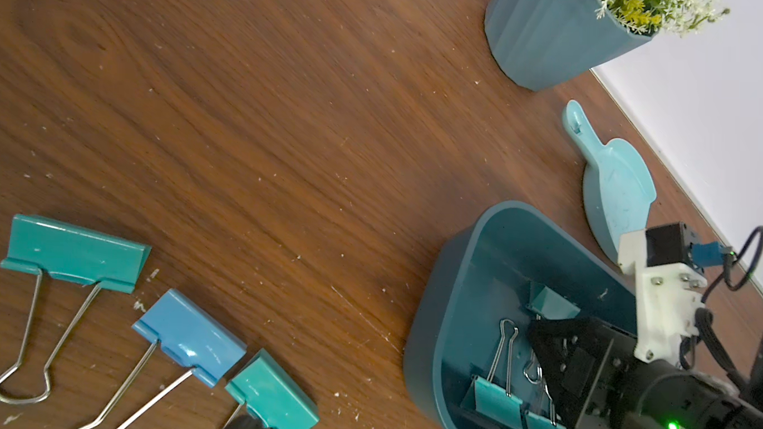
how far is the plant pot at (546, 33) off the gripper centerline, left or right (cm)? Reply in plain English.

The left-right offset of the plant pot at (546, 33) with respect to the end effector is 9.8 centimetres to the right.

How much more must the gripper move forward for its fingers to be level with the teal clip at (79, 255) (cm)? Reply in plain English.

Measured along the approach axis, the fingertips are short of the teal clip at (79, 255) by 9.3 centimetres.

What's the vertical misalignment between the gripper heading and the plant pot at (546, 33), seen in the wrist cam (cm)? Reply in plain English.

Seen from the wrist camera, the plant pot at (546, 33) sits off the gripper axis vertically, at 6.3 centimetres up.

